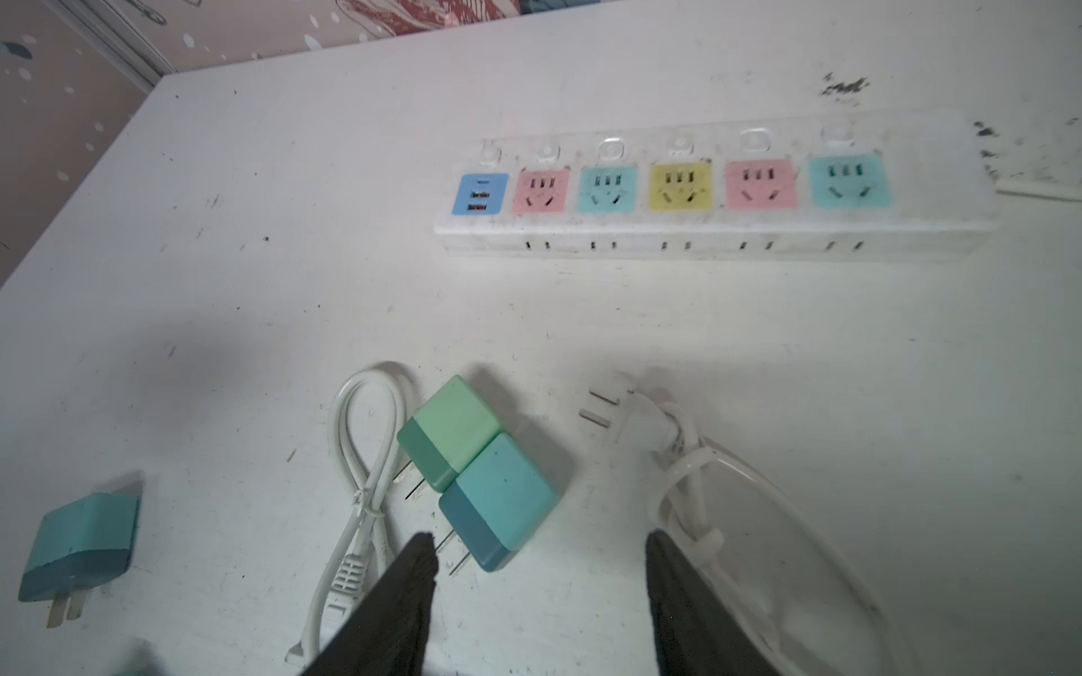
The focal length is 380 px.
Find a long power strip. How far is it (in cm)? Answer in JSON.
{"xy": [858, 186], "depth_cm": 19.8}
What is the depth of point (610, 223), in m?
0.222
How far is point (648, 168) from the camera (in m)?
0.232
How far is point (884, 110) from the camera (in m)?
0.249
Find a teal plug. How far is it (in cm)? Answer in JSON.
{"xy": [92, 517], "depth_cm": 22.6}
